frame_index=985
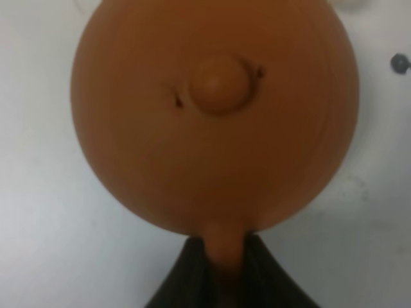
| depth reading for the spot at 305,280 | 0.165 meters |
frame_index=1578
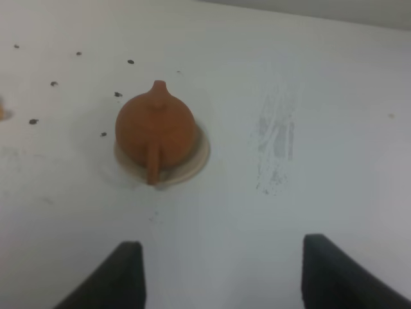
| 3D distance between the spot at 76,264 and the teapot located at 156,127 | 0.289 meters |
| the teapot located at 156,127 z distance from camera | 0.396 meters |
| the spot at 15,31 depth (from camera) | 0.597 meters |
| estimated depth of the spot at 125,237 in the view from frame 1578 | 0.383 meters |
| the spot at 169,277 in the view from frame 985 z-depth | 0.092 meters |
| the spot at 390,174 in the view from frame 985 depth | 0.169 meters |
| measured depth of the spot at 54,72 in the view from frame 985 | 0.167 meters |
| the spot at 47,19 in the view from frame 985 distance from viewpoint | 0.168 meters |
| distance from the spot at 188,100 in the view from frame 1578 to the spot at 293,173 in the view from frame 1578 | 0.172 meters |
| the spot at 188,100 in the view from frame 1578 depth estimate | 0.518 meters |
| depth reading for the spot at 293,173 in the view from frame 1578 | 0.448 meters |
